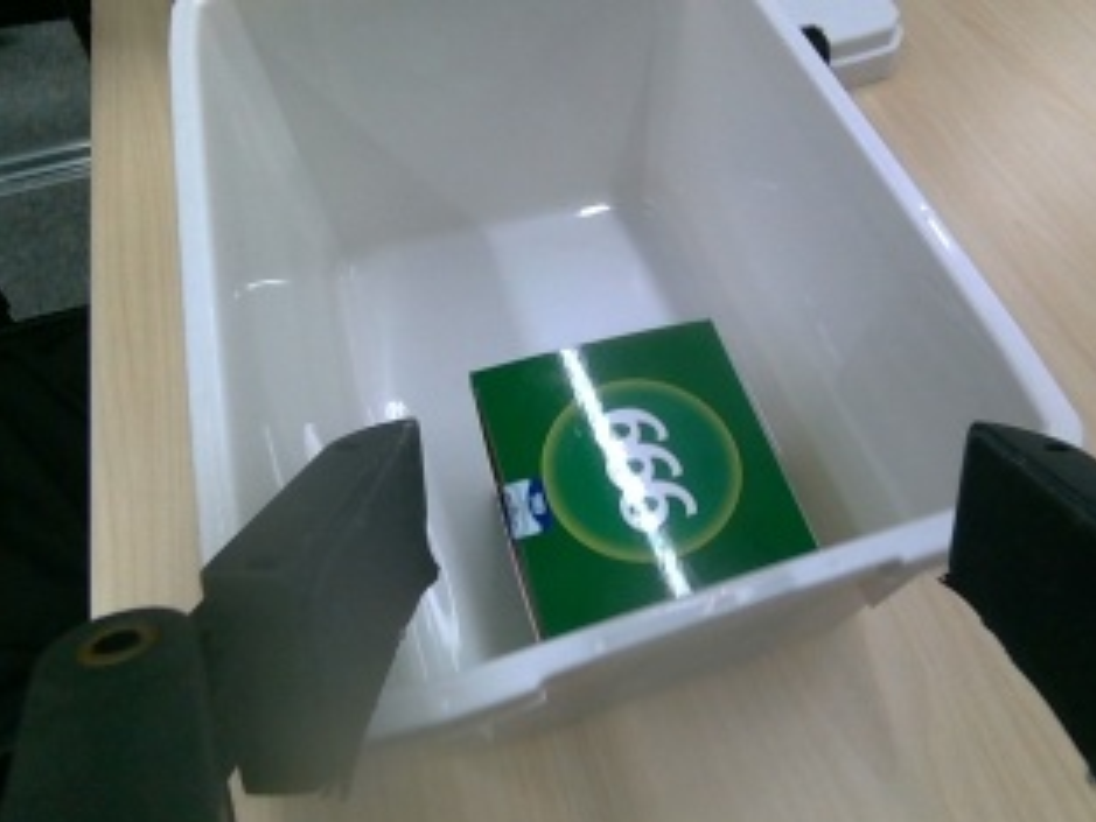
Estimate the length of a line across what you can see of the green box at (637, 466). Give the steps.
Real size ≈ 7.3 cm
Opposite edges: (505, 506), (760, 429)
Size in the image = √((760 − 505)² + (506 − 429)²) = 266 px
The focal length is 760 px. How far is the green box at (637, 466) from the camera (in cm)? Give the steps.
Distance from the camera = focal length × real size / size in the image = 760 × 7.3 / 266 = 20.9 cm
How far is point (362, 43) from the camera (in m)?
0.267
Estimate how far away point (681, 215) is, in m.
0.334
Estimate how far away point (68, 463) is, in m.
0.369
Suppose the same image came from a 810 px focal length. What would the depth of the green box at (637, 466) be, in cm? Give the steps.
Distance from the camera = focal length × real size / size in the image = 810 × 7.3 / 266 = 22.2 cm
